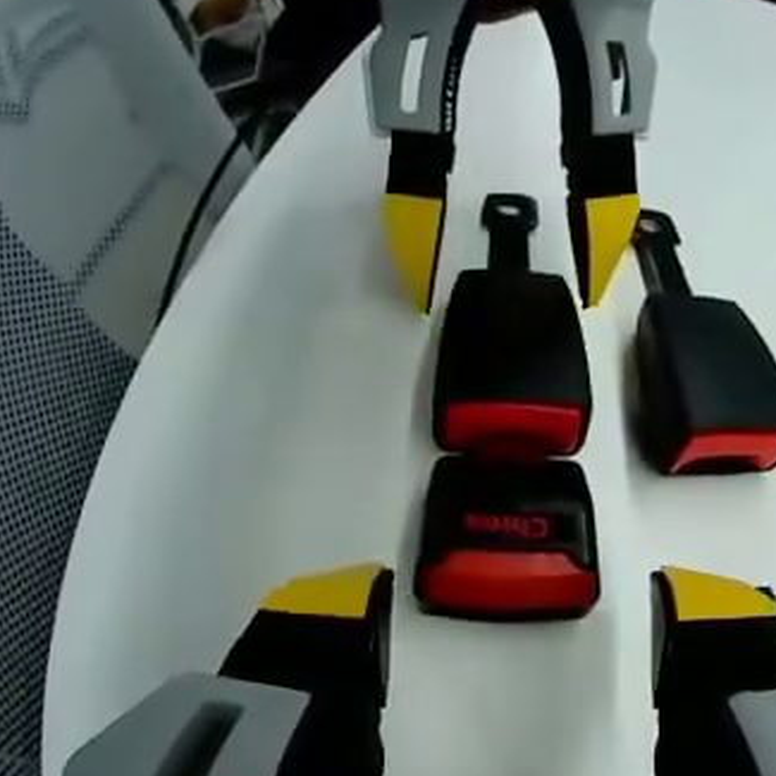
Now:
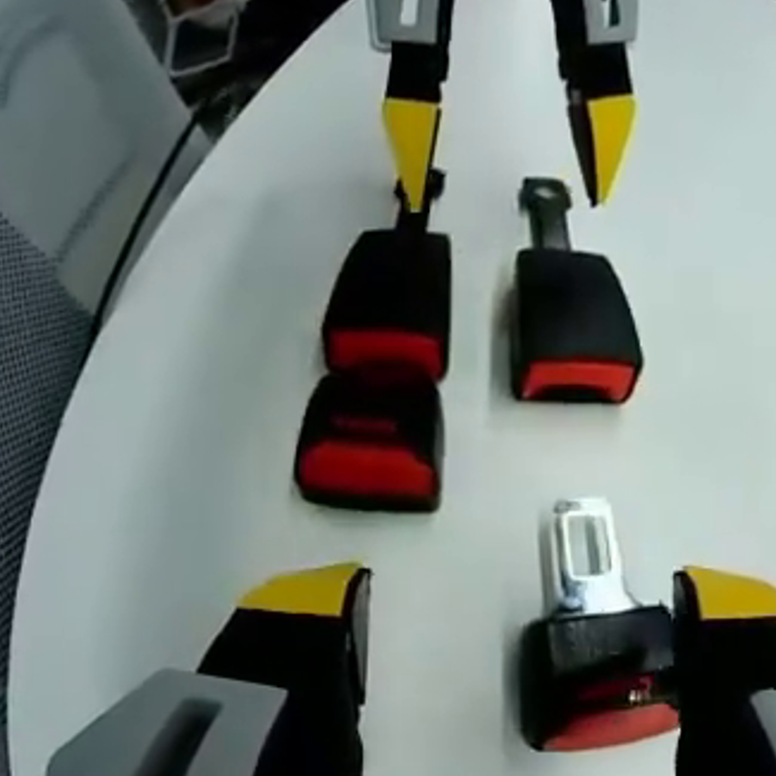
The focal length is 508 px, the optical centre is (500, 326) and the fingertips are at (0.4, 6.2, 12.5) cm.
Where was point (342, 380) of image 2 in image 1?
[461, 461]
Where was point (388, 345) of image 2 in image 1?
[514, 419]
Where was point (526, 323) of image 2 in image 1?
[673, 387]
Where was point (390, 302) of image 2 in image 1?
[508, 364]
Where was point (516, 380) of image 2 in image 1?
[660, 452]
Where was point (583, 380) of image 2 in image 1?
[738, 451]
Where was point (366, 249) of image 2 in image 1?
[466, 294]
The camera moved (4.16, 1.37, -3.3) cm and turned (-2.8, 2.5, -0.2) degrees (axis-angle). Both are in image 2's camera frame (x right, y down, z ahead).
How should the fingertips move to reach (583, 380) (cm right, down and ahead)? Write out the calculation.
In image 1: (738, 451)
Lens distortion: too large to triangulate
Depth by eye ≈ 19.6 cm
Right of the camera = (x − centre x) × depth / focal length = (583 − 500) × 19.6 / 508 = 3.2 cm
Down from the camera = (y − centre y) × depth / focal length = (380 − 326) × 19.6 / 508 = 2.1 cm
From the fingertips = (right, down, depth) − fingertips = (3.2, 2.1, 19.6) − (0.4, 6.2, 12.5) = (2.8, -4.1, 7.1) cm
Is that point where the fingertips would close? no
